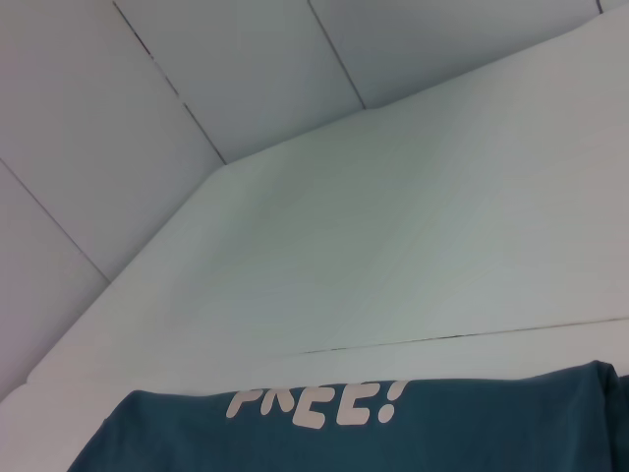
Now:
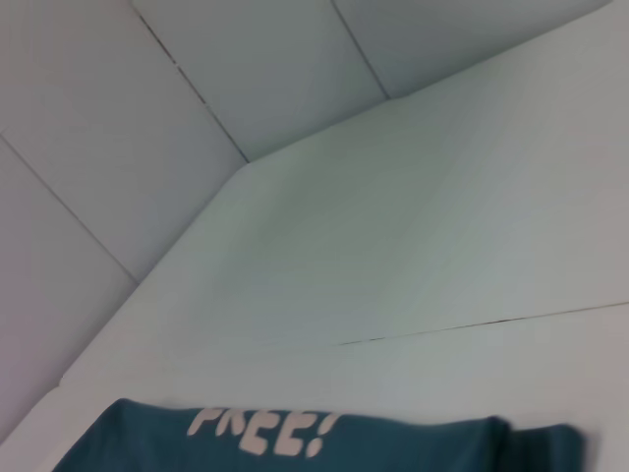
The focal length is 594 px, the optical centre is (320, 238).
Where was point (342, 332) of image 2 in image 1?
[307, 342]
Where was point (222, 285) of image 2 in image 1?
[193, 288]
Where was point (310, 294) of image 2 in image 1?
[278, 302]
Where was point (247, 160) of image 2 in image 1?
[224, 162]
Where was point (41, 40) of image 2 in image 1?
[19, 34]
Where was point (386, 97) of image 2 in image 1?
[363, 107]
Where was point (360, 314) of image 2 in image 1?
[325, 324]
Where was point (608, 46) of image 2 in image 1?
[576, 71]
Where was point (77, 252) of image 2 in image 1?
[47, 248]
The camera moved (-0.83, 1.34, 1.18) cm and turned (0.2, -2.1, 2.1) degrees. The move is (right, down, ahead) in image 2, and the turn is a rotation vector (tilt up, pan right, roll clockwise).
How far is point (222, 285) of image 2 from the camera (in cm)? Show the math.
Same point in image 1: (193, 288)
Lens distortion: small
Corrected for the turn = (193, 288) rotated by (-0.2, 2.1, -2.1) degrees = (217, 294)
Parallax in y = 294 - 285 = 9 px, too small to triangulate
Depth by eye ≈ 80.3 cm
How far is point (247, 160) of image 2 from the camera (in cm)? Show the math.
Same point in image 1: (224, 162)
Lens distortion: small
Corrected for the turn = (224, 162) rotated by (-0.2, 2.1, -2.1) degrees = (244, 168)
Parallax in y = 168 - 160 = 8 px, too small to triangulate
Depth by eye ≈ 126.9 cm
